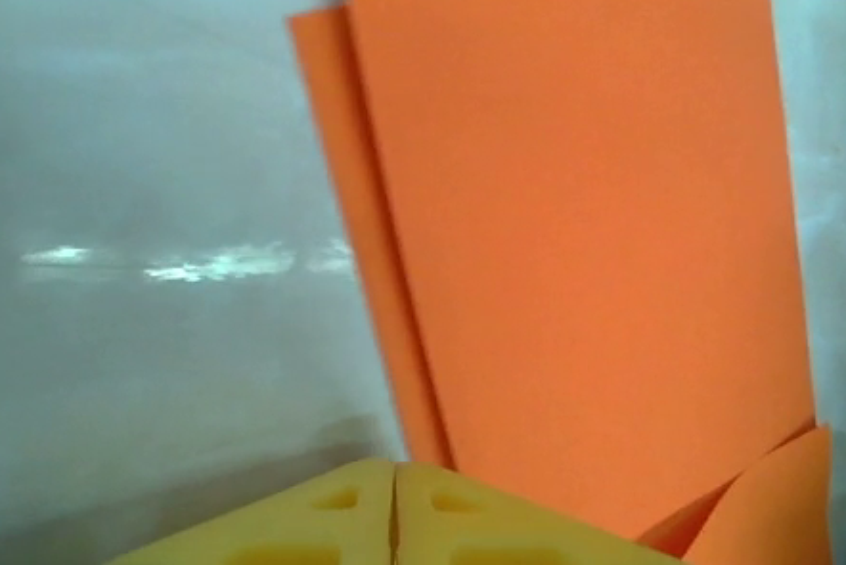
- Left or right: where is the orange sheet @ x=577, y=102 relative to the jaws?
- Right for the orange sheet @ x=577, y=102.
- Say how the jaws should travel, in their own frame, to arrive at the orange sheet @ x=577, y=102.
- Move the gripper 2.7 centimeters to the right, 3.9 centimeters up and 4.0 centimeters forward.
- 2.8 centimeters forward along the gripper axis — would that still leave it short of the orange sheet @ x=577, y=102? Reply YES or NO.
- YES.
